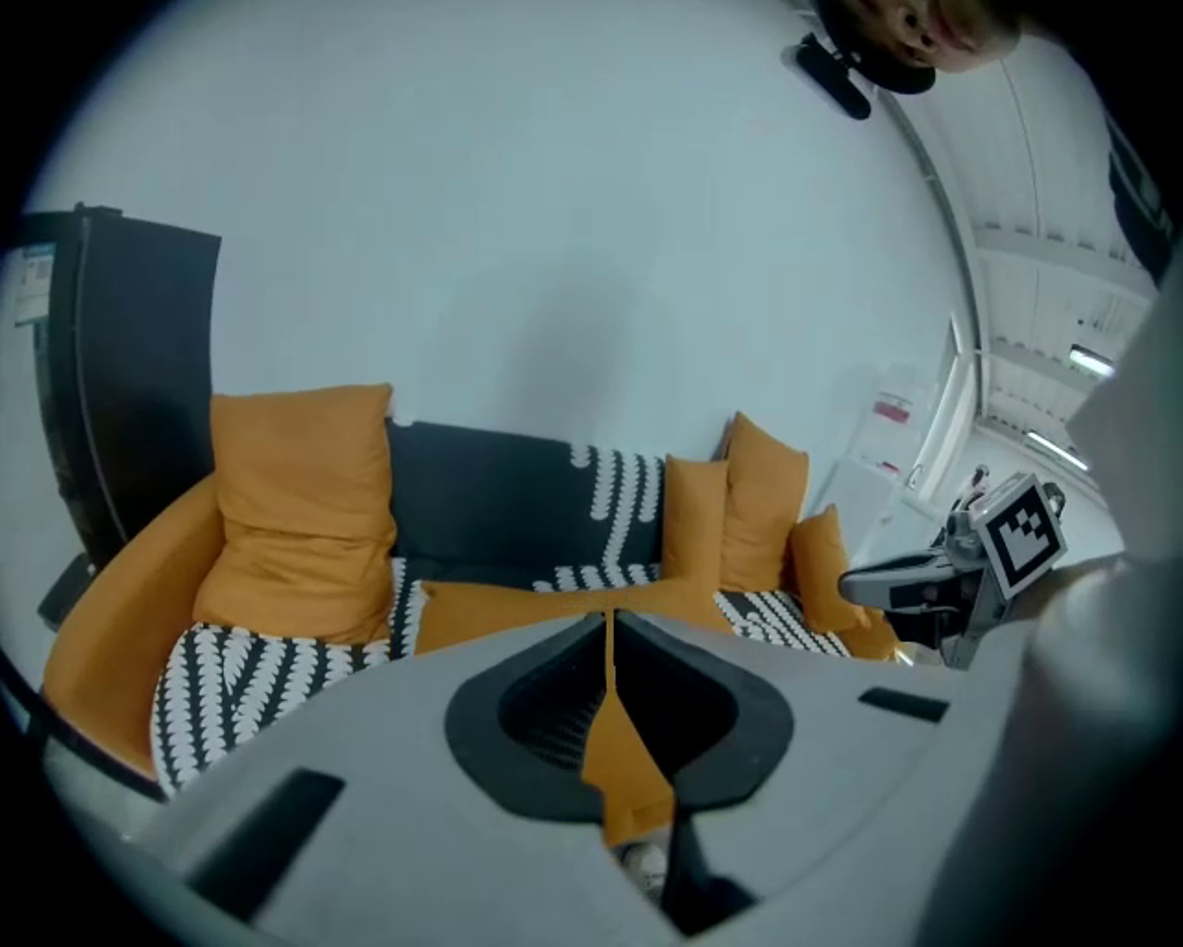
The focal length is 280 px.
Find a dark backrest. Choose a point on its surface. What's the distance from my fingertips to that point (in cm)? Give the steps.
Where the fingertips would meet: at (616, 602), depth ≈ 11.0 cm
Dark backrest: at (477, 498), depth ≈ 55.8 cm
Forward = object depth − fingertip depth = 55.8 − 11.0 = 44.8 cm
Right of the fingertips ≈ -25.9 cm
Down from the fingertips ≈ -0.3 cm
Total distance = √(forward² + right² + down²) = √(44.8² + (-25.9)² + (-0.3)²) = 51.7 cm
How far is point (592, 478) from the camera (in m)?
0.646
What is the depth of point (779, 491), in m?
0.760
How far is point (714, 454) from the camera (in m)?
0.815
